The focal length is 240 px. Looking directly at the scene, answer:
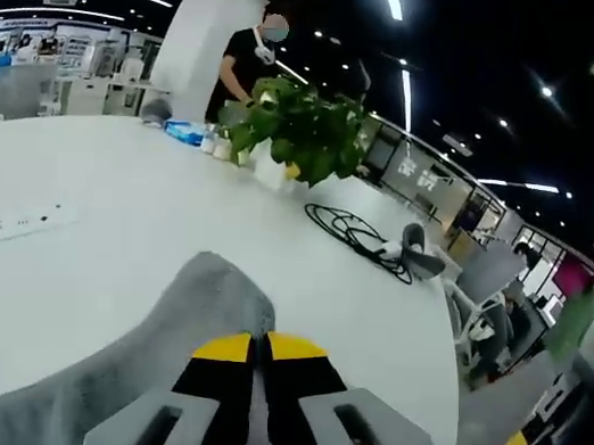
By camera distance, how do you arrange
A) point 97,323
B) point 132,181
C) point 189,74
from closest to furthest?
point 97,323, point 132,181, point 189,74

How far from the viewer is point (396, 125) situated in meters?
5.299

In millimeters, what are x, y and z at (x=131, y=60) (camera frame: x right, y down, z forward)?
(-1987, -2062, 1955)

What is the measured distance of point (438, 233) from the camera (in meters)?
4.913

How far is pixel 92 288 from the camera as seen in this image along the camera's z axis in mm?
159

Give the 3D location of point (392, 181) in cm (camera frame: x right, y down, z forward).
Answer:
(229.8, -97.1, 541.3)

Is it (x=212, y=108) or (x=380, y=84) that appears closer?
(x=212, y=108)

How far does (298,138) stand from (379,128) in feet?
18.508

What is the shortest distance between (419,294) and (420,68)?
13.468ft

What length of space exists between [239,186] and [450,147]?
19.384 feet

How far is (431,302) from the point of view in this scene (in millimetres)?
487

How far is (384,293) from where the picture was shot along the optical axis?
42.2 centimetres

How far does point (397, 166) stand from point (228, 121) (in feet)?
18.077

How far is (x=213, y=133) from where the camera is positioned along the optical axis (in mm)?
631

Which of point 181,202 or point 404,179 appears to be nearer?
point 181,202

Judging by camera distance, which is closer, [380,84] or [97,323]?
[97,323]

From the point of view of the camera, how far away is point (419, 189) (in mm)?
5160

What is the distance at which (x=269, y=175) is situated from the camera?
2.060ft

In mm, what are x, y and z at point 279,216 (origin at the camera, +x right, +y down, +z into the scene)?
(-36, -12, 490)

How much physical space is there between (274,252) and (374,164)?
5.733 meters

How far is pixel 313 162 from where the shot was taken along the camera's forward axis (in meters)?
0.515

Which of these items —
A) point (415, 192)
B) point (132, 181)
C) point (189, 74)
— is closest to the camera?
point (132, 181)

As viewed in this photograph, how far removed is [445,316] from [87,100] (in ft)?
9.219
